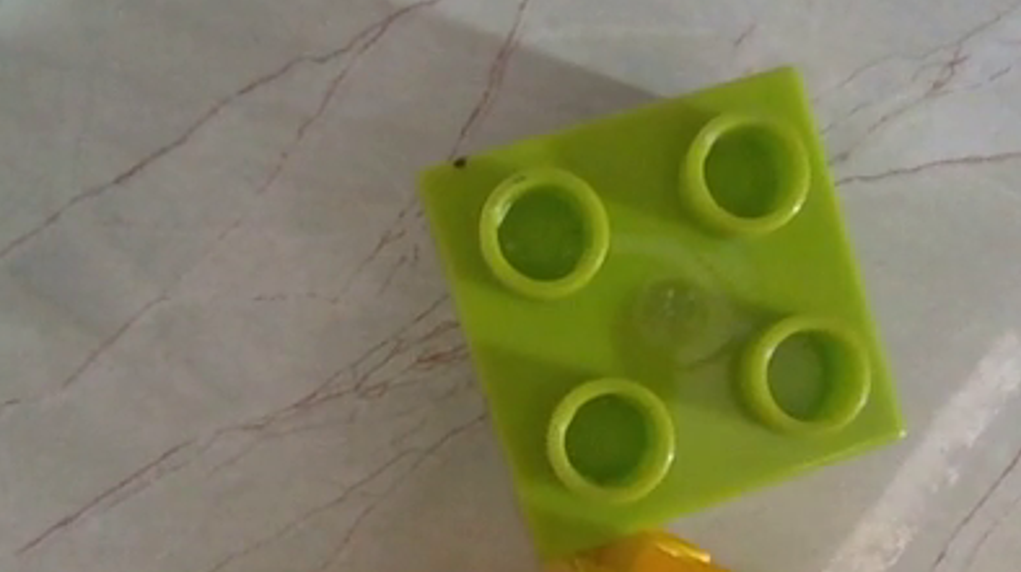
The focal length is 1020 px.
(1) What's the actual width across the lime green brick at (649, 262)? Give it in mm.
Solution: 30 mm
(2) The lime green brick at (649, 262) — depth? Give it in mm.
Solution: 77 mm
